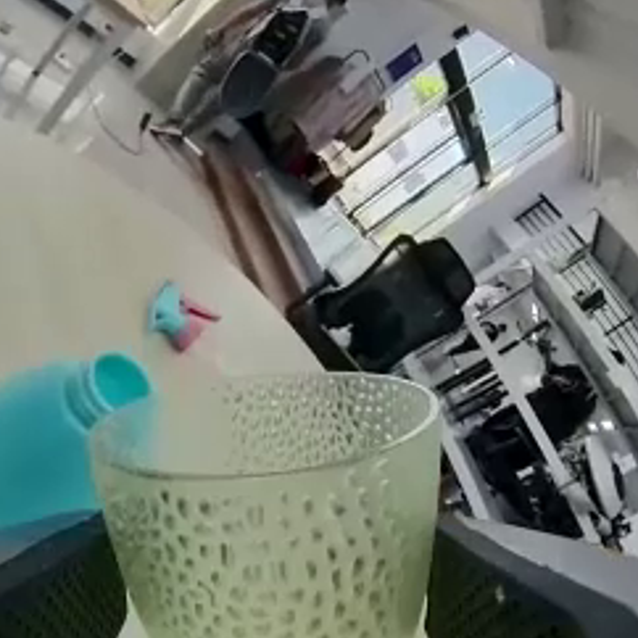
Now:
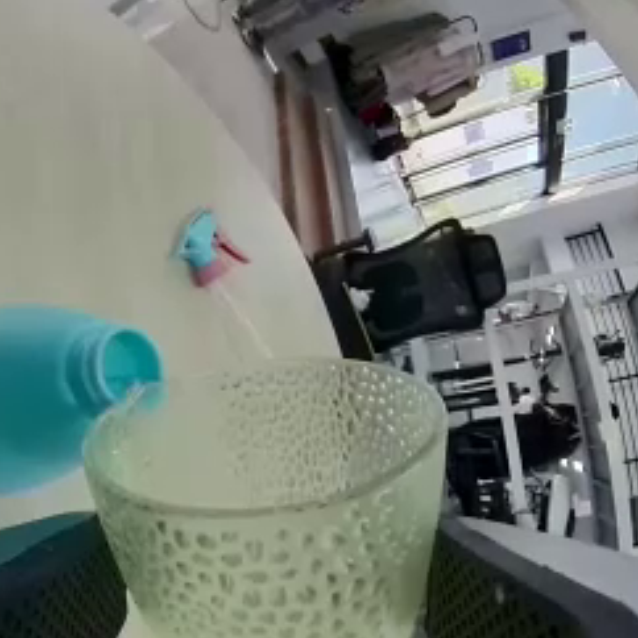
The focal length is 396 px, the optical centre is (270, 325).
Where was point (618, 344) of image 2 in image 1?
[597, 294]
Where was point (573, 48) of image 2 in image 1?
[460, 45]
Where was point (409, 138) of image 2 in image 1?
[341, 177]
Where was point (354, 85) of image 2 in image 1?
[275, 145]
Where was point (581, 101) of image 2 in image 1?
[484, 90]
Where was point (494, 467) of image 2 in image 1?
[526, 454]
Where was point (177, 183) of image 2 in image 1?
[134, 264]
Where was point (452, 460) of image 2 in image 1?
[483, 458]
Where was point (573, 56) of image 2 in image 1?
[463, 52]
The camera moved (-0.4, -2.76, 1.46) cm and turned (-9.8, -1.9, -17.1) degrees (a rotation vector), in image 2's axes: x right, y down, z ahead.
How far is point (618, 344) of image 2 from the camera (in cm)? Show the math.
Same point in image 1: (597, 294)
Lens distortion: too large to triangulate
Depth by eye ≈ 156.4 cm
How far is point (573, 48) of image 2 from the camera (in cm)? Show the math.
Same point in image 1: (460, 45)
Lens distortion: too large to triangulate
Depth by eye ≈ 352.3 cm
